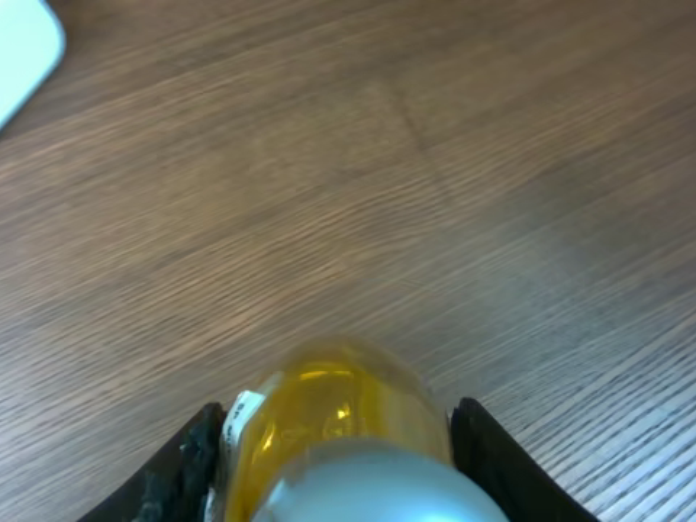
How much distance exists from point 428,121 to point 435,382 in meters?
0.156

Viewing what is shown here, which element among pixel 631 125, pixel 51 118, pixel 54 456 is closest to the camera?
pixel 54 456

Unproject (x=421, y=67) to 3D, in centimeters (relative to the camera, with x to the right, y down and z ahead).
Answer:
(4.6, -12.3, 29.8)

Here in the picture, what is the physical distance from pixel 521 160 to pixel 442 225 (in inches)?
2.73

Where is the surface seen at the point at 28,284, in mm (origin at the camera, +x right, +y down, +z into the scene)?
(-164, 12, 237)

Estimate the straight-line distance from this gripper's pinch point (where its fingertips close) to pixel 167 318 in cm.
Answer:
17.5

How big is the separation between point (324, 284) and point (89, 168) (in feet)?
0.470

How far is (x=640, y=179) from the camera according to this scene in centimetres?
30.4

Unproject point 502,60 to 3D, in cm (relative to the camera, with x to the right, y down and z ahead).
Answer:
(10.1, -13.2, 30.8)

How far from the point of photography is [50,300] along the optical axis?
0.237 m

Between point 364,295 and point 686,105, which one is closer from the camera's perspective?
point 364,295

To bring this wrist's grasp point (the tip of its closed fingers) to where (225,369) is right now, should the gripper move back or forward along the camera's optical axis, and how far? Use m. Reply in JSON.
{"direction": "forward", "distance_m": 0.147}

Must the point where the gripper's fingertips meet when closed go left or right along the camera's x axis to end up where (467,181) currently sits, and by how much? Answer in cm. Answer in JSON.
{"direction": "right", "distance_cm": 7.4}

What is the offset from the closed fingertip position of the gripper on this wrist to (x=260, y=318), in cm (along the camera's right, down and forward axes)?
(-4.5, -0.3, 15.5)

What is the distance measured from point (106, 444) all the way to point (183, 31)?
0.769ft

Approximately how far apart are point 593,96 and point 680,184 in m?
0.081

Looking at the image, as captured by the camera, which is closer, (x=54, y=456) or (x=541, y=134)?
(x=54, y=456)

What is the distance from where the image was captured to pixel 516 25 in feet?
1.037

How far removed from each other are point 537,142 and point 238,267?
20.1 centimetres

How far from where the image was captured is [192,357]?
0.791ft

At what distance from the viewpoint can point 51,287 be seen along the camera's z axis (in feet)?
0.783

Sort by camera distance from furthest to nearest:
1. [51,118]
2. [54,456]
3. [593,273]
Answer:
[593,273] → [51,118] → [54,456]

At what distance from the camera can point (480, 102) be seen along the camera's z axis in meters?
0.299

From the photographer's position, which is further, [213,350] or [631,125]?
[631,125]

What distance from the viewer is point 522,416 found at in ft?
0.854

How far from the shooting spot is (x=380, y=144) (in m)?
0.282

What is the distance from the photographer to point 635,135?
12.25 inches
